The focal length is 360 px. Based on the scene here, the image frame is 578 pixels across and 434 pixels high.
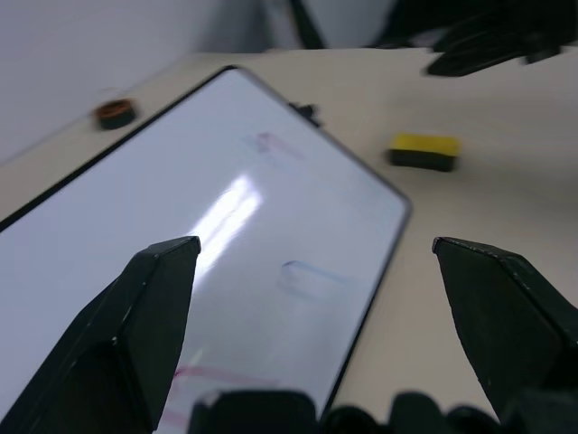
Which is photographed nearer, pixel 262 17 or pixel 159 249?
pixel 159 249

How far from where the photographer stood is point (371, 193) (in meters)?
0.309

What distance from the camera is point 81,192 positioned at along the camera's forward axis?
0.215m

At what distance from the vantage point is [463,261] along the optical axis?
0.088m

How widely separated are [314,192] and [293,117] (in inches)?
2.72

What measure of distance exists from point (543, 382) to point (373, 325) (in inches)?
6.67

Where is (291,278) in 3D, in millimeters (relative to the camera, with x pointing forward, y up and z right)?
(242, -40, 2)

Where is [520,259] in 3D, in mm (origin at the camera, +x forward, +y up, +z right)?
(75, -9, 50)

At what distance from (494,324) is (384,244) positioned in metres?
0.203

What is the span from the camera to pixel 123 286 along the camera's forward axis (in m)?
0.067

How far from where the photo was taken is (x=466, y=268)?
8.7 centimetres

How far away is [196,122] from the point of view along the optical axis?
0.258 meters

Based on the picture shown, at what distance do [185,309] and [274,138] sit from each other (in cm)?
21.0

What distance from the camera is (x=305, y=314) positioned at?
0.777ft

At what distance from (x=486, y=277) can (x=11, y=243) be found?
0.228 m

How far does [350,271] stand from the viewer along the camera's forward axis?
0.258 meters

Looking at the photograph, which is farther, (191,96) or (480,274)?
(191,96)

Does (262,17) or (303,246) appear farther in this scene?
(262,17)

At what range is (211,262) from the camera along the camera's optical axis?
222mm

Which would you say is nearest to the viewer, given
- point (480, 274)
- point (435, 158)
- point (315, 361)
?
point (480, 274)

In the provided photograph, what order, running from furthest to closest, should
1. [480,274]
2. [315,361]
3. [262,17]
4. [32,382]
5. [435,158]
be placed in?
1. [262,17]
2. [435,158]
3. [315,361]
4. [480,274]
5. [32,382]

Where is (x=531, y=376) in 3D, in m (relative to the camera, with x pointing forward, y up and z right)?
(0.064, -0.029, 0.044)
